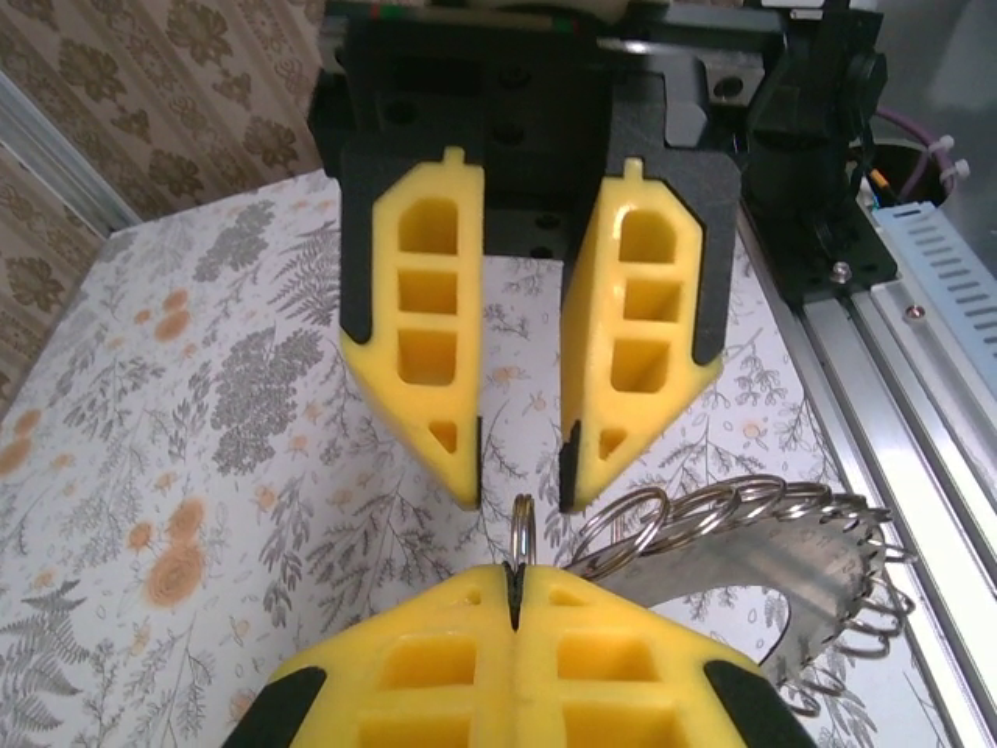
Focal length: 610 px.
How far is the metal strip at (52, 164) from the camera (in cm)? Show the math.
Physical size ≈ 5.5 cm
Endpoints: (39, 177), (72, 145)
Apparent size = √((72 − 39)² + (177 − 145)²) = 46 px
Distance from the camera = focal length × physical size / apparent size = 610 × 5.5 / 46 = 72.9 cm
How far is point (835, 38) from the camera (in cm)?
32.8
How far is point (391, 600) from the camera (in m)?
0.362
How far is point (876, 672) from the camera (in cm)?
27.3
